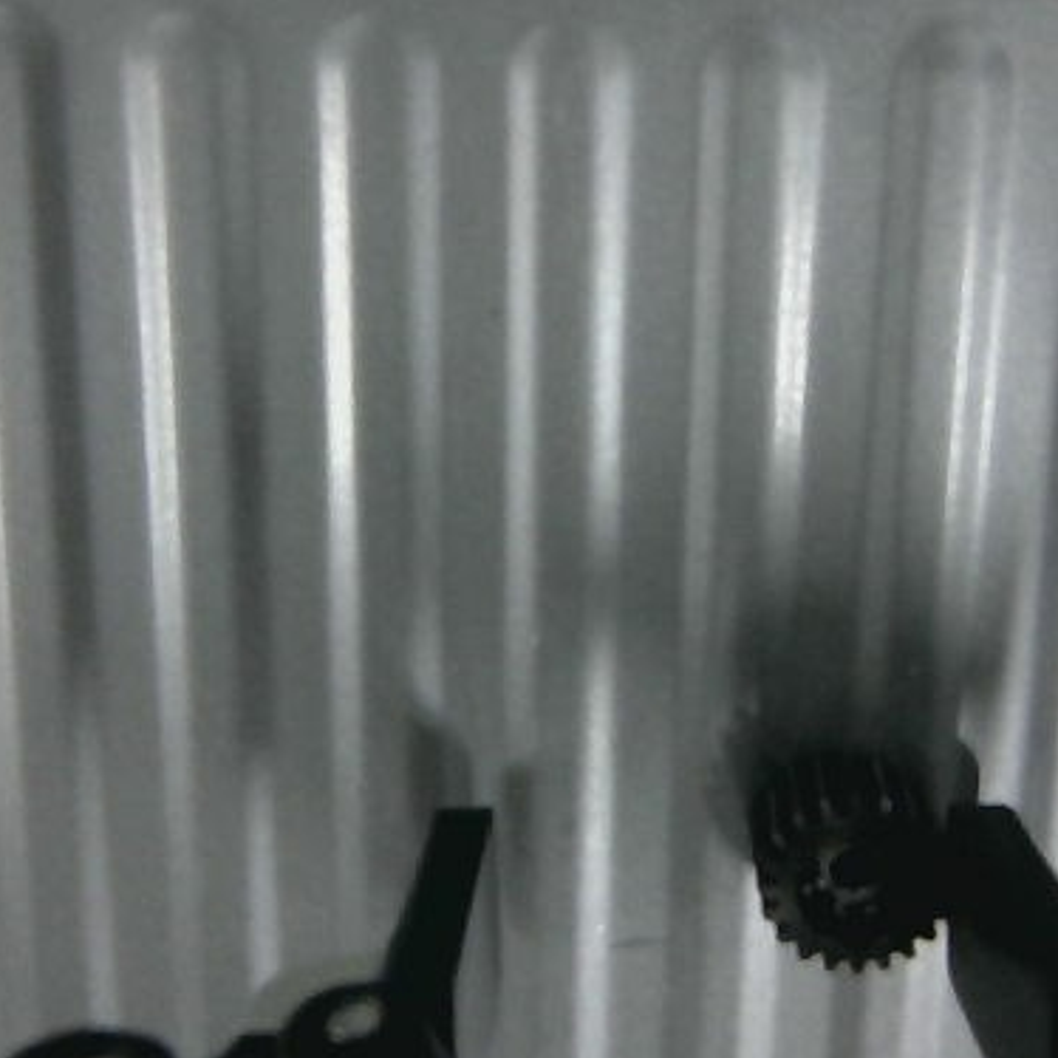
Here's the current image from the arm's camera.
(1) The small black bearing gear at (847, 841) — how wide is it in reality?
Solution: 0.8 in
